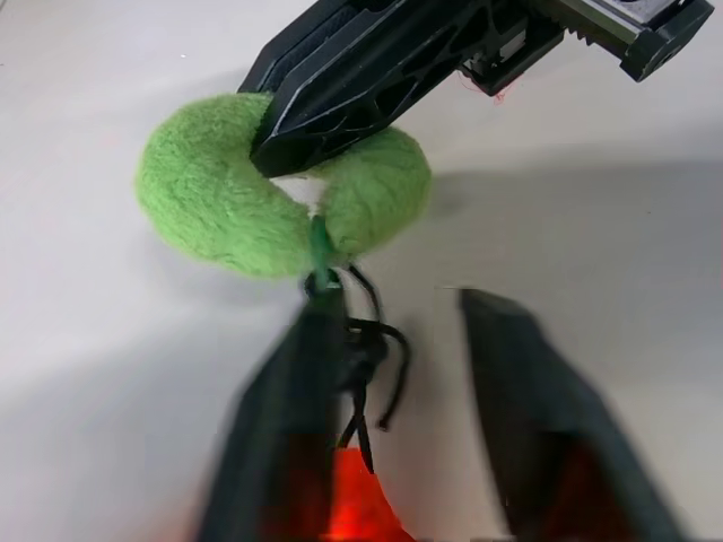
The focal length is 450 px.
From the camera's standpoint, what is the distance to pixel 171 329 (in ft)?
0.440

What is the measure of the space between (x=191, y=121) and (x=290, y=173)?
27 mm

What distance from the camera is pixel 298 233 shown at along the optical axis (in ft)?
0.329

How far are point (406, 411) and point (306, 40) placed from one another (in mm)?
97

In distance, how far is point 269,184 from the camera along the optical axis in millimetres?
103

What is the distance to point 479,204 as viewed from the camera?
0.149 m

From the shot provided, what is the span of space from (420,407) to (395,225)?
47 millimetres

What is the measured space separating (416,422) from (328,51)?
9.2cm

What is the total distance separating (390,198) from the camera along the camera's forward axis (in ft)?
0.362

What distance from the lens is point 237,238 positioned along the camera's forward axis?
0.098 metres

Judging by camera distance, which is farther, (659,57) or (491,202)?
(491,202)

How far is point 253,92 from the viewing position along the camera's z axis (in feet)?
0.379

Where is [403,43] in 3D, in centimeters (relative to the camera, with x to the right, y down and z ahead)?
(1.0, -5.3, 10.3)

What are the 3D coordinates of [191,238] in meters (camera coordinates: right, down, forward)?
(-0.037, -0.008, 0.099)

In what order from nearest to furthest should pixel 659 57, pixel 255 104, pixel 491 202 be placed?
1. pixel 659 57
2. pixel 255 104
3. pixel 491 202

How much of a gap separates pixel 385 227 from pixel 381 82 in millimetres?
34

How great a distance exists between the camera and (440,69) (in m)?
0.113

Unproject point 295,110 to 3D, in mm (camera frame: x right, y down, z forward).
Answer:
(-15, -39, 105)

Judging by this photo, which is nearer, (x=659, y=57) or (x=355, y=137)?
(x=659, y=57)

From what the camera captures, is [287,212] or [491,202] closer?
[287,212]

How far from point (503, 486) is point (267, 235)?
6.7cm

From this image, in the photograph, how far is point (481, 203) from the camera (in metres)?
0.149

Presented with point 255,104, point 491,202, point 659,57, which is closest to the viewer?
point 659,57
